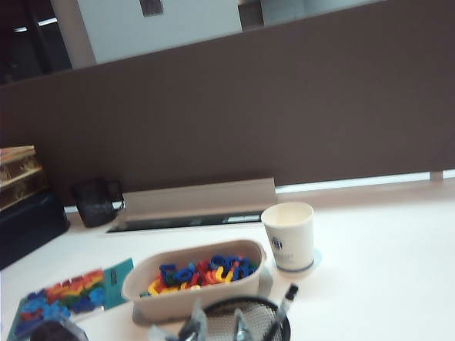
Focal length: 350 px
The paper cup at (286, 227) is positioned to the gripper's right.
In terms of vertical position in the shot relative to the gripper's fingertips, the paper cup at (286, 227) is further up.
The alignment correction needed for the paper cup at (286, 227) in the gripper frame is 0.05 metres right and 0.20 metres down.
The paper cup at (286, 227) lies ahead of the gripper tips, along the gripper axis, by 0.29 metres.
